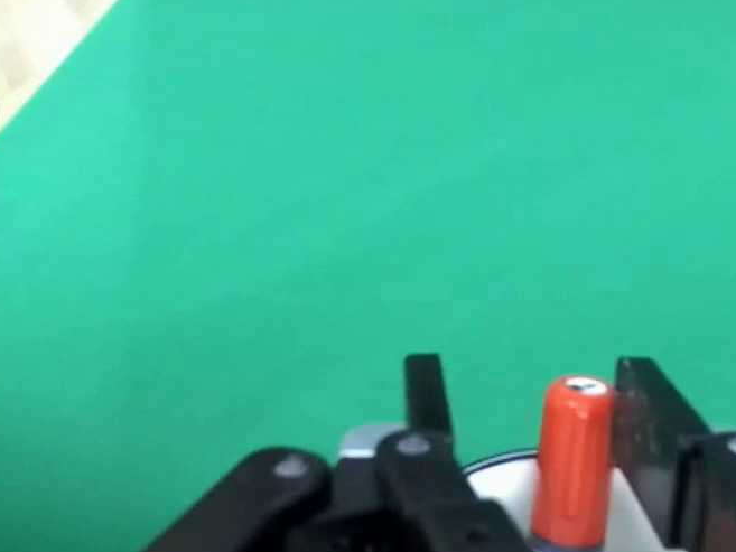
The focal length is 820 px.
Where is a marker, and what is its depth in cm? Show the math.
Location: (567, 512)
Endpoints: (539, 478), (609, 484)
Size in the image = sqrt((609 - 539)**2 + (484 - 478)**2) = 70 px
Actual size ~ 1.4 cm
Distance from the camera = focal length * actual size / size in the image = 820 * 1.4 / 70 = 16.4 cm
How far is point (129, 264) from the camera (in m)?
0.369
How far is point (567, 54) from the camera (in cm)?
38.8
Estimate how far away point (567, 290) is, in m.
0.318
